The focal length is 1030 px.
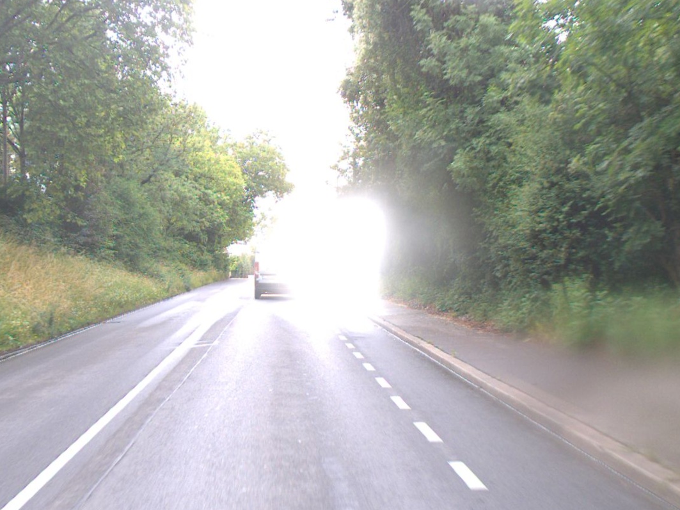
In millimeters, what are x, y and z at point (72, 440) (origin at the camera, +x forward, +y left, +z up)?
(9151, 2396, -1584)

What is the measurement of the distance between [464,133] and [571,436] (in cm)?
1417

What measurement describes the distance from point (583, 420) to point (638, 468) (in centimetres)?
209

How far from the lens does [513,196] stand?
20.7m

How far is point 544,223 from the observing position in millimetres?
18248

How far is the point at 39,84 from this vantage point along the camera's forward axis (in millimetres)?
36678

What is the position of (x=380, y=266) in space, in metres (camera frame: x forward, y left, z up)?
(50.74, -1.99, -0.53)

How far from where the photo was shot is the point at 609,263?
58.5 ft

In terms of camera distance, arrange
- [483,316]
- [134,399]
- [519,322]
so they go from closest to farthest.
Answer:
[134,399] < [519,322] < [483,316]

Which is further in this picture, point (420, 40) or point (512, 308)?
point (420, 40)

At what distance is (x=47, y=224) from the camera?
128 ft

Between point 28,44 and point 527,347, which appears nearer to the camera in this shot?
point 527,347

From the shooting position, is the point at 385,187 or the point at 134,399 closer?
the point at 134,399

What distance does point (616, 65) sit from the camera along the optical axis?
14.8m

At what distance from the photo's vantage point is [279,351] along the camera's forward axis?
1801 centimetres

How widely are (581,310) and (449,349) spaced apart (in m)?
2.65

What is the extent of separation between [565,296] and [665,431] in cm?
851

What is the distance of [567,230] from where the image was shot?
17848 millimetres

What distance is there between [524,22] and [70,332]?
48.5 feet

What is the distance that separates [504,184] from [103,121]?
16.7 m

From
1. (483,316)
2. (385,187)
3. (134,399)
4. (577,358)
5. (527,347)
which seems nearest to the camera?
(134,399)

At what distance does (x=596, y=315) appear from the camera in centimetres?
1557

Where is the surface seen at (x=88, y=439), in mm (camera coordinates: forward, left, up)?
(9091, 2237, -1569)
